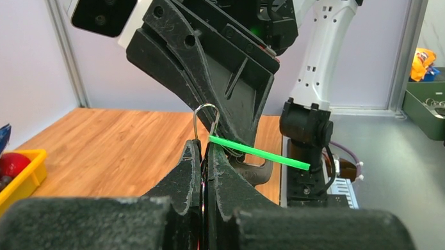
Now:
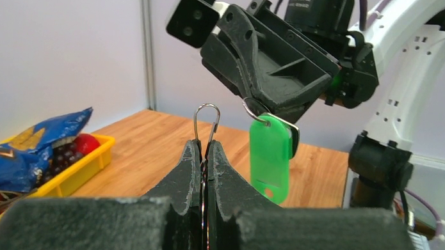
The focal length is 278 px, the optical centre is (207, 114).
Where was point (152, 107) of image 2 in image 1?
[84, 104]
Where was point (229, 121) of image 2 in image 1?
[166, 106]
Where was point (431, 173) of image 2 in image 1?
[349, 121]
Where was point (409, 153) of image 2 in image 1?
[328, 112]
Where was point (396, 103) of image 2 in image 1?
[313, 69]
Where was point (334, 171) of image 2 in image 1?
[271, 136]
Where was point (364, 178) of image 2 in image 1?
[294, 141]
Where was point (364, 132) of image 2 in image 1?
[290, 99]
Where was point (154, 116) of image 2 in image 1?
[87, 113]
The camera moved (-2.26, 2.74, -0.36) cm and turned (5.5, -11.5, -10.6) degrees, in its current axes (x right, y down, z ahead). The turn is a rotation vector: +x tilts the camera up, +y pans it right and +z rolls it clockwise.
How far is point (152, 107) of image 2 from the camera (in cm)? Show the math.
Match in image 1: (84, 104)
Lens distortion: small
Without the rotation = (84, 104) rotated by (-5.5, 11.5, 10.6) degrees = (147, 114)
Disparity in y = 114 - 107 = 7 px, too small to triangulate
Depth by eye ≈ 110.5 cm
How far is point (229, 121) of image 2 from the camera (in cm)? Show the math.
Match in image 1: (166, 106)
Lens distortion: small
Without the rotation = (166, 106) rotated by (-5.5, 11.5, 10.6) degrees = (222, 130)
Disparity in y = 130 - 121 = 9 px, too small to triangulate
Depth by eye ≈ 95.9 cm
